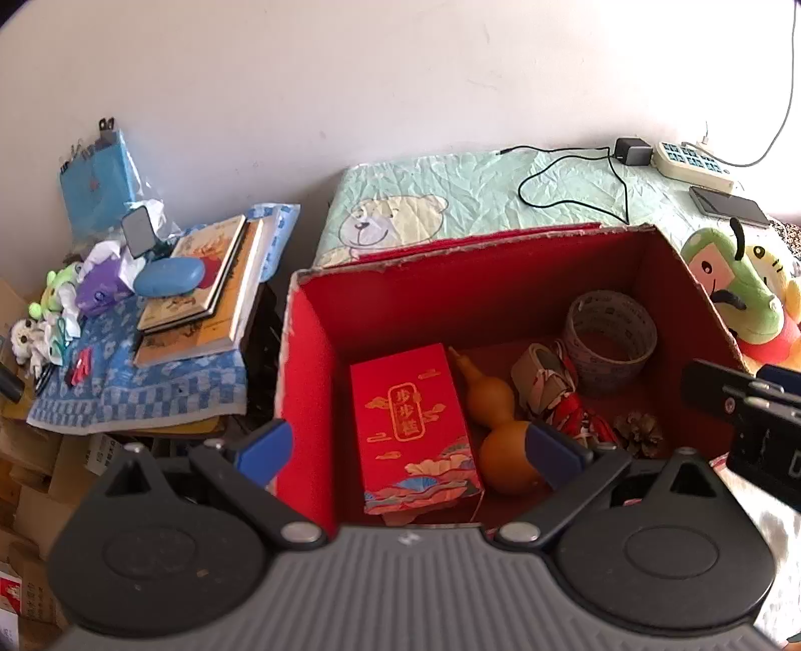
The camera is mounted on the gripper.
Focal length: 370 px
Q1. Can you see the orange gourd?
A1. yes

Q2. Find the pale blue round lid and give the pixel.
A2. not in this picture

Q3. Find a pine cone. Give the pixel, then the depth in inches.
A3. (639, 433), 9.4 inches

